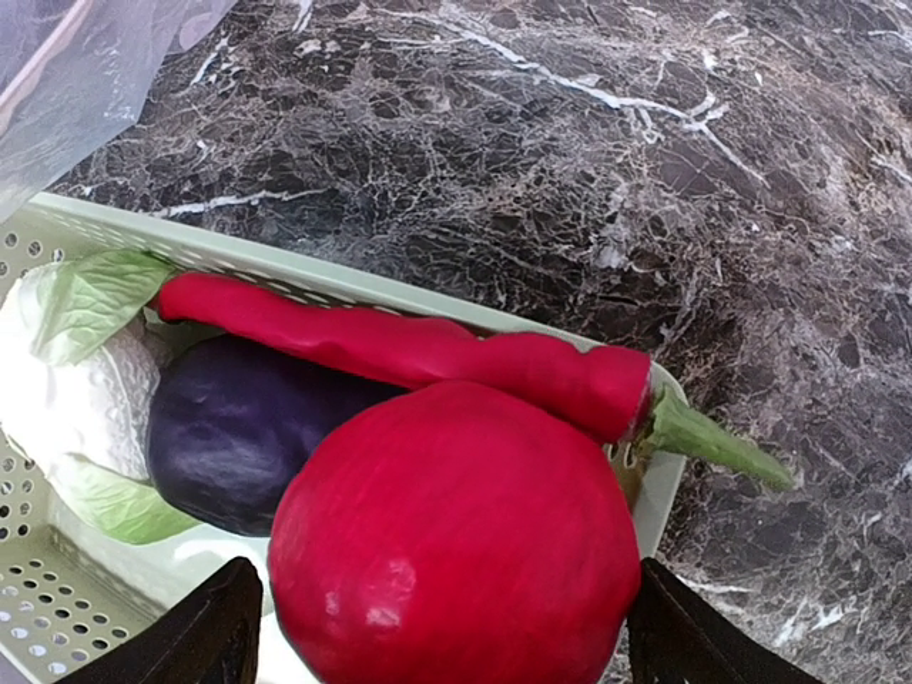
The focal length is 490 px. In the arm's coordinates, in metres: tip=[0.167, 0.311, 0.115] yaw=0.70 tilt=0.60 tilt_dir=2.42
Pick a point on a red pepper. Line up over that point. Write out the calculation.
Red pepper: pixel (456, 549)
Going straight down, the gripper lands at: (444, 591)
Offset right in the picture ≈ 0.004 m
Offset up in the picture ≈ 0.017 m
Picture right, in the arm's axes = (cos(yaw), sin(yaw)) = (cos(0.70), sin(0.70)) = (0.765, 0.644)
Picture up, in the arm's axes = (-sin(yaw), cos(yaw)) = (-0.644, 0.765)
Move = offset right · picture right + offset up · picture up = 0.004 · (0.765, 0.644) + 0.017 · (-0.644, 0.765) = (-0.008, 0.016) m
Target = tip + move = (0.167, 0.311) + (-0.008, 0.016) = (0.159, 0.327) m
Distance to move = √((-0.008)² + 0.016²) = 0.018 m
Lined up before the move (within 0.02 m)? 0.018 < 0.02, so yes
